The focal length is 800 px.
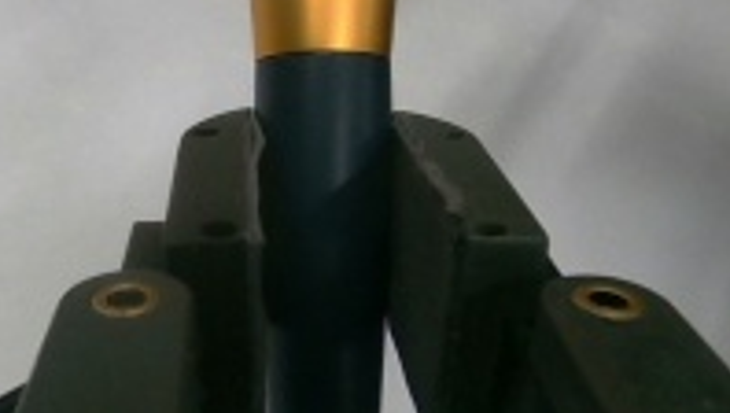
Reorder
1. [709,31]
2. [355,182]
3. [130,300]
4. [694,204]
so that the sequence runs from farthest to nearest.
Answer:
1. [709,31]
2. [694,204]
3. [355,182]
4. [130,300]

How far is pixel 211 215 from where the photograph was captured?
78mm

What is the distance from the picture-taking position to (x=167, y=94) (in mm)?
245

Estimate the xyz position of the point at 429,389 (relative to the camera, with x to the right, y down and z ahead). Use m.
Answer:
(0.007, 0.019, 0.084)

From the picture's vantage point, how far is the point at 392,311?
3.83 inches

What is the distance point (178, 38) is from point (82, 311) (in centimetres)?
20.5

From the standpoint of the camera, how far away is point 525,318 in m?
0.08

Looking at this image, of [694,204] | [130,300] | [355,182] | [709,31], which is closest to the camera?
[130,300]

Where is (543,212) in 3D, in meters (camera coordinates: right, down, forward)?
(0.055, 0.002, 0.258)

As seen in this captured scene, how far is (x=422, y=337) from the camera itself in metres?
0.09

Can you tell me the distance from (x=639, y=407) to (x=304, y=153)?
0.04 metres

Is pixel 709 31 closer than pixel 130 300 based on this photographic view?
No

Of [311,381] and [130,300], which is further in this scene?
[311,381]

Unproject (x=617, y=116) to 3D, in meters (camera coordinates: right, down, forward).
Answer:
(0.088, -0.031, 0.295)

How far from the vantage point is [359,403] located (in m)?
0.10

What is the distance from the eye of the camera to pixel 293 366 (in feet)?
0.31

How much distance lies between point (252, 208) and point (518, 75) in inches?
8.94

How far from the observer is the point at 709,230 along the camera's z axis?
274mm

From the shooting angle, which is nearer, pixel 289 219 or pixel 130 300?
pixel 130 300

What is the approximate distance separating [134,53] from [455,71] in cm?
10.9

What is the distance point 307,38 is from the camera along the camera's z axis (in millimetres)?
89

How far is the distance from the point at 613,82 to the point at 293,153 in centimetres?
23.8

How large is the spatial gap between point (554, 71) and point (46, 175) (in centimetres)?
18.1
